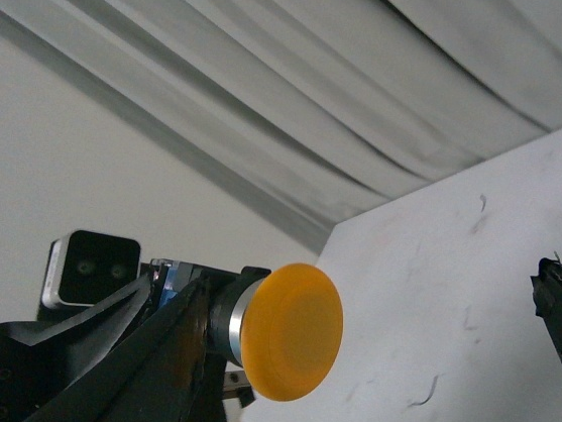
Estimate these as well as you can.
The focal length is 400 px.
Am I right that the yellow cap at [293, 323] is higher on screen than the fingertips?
no
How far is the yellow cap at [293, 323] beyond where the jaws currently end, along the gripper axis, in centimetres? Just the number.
0.7
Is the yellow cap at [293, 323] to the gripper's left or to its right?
left
